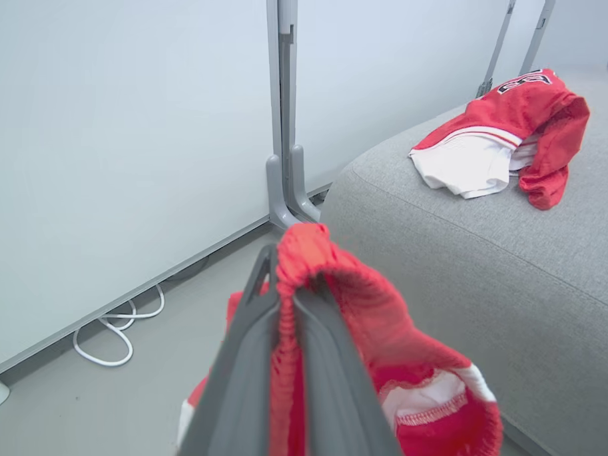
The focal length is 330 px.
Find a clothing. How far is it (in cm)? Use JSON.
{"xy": [517, 130], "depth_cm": 40.5}
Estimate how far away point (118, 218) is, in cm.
57.8
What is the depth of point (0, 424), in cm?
53.6
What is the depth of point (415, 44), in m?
0.92
